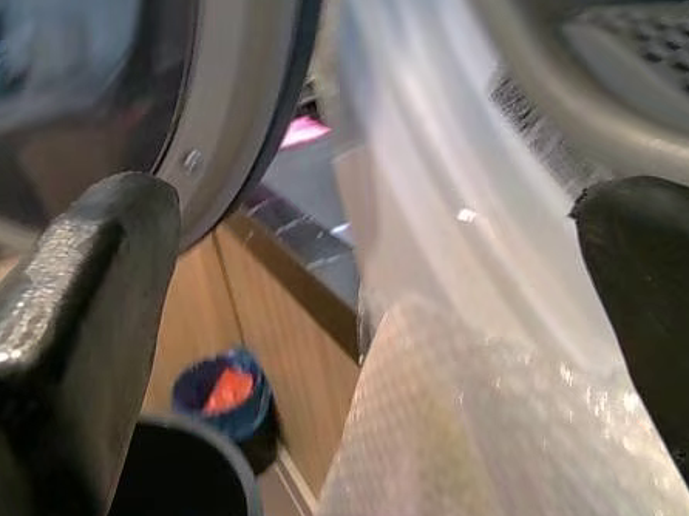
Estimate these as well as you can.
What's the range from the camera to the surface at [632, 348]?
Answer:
The surface at [632, 348] has a depth from the camera of 95 millimeters.
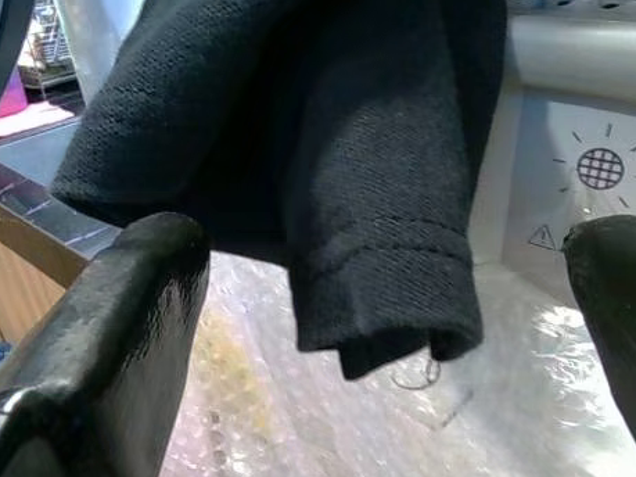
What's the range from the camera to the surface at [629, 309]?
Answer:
The surface at [629, 309] has a depth from the camera of 83 millimeters.
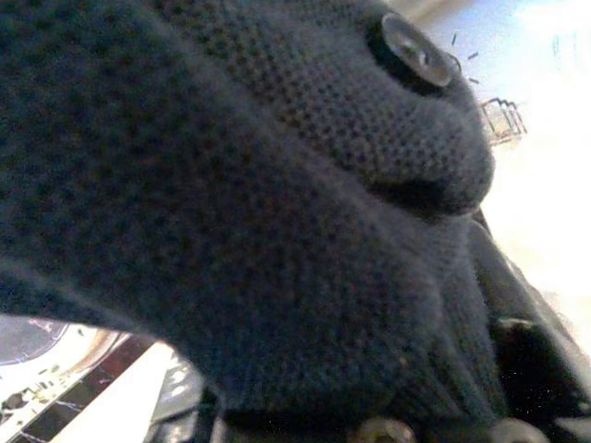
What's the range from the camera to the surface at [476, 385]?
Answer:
The surface at [476, 385] has a depth from the camera of 54 millimeters.
